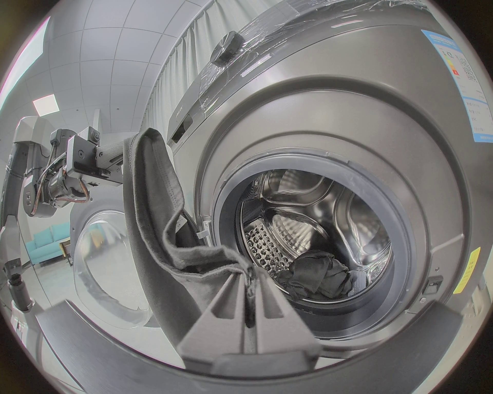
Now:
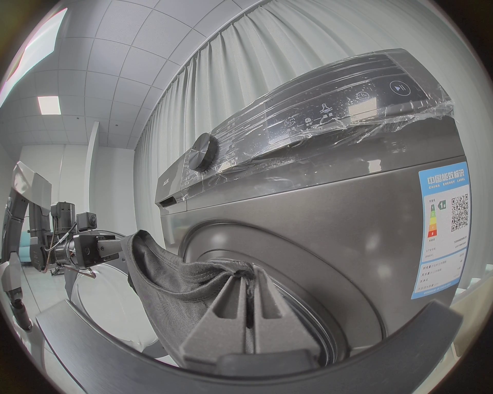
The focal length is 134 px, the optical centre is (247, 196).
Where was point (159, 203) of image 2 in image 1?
[171, 139]
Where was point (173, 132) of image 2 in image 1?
[178, 101]
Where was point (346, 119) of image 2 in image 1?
out of view
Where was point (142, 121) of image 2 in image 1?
[144, 100]
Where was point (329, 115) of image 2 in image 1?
out of view
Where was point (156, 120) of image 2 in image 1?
[158, 96]
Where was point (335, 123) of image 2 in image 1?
out of view
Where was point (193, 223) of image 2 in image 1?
[214, 126]
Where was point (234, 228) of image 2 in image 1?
[270, 101]
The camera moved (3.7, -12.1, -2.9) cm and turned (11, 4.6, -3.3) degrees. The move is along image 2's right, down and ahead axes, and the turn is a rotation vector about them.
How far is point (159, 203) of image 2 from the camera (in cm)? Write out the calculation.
Same point in image 1: (171, 139)
Lens distortion: too large to triangulate
Depth by eye ≈ 35.4 cm
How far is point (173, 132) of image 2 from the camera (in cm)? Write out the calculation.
Same point in image 1: (178, 101)
Lens distortion: too large to triangulate
Depth by eye ≈ 138.3 cm
